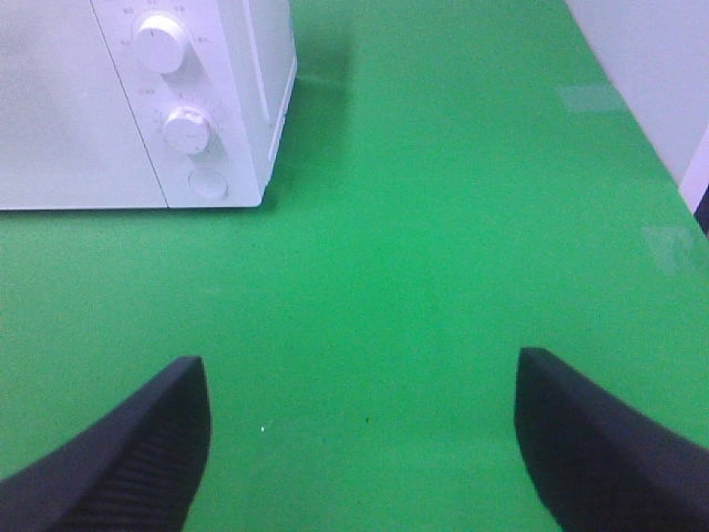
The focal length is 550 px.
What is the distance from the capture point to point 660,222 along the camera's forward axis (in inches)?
21.58

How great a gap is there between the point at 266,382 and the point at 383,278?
14.0 cm

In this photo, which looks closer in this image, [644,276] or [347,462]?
[347,462]

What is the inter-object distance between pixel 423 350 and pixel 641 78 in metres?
0.411

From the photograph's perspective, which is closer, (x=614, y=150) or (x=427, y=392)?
(x=427, y=392)

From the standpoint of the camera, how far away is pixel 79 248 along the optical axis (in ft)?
1.734

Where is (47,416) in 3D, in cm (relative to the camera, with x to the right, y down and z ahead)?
(-22.5, 12.5, 40.9)

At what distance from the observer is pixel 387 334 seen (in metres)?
0.456

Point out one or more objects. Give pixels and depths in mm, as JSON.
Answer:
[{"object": "pale wall", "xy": [665, 78], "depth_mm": 569}]

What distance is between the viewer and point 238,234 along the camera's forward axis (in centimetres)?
53.8

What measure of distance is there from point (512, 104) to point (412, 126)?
0.135 m

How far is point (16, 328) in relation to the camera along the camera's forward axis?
18.31 inches

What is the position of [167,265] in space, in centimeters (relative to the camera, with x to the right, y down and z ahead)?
(-17.3, 1.9, 51.1)

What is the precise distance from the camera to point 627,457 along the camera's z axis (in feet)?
0.280

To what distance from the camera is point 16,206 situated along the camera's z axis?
55.4cm

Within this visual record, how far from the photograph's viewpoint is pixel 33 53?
1.438ft

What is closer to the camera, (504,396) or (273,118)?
(504,396)

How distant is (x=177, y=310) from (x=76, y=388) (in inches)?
3.71
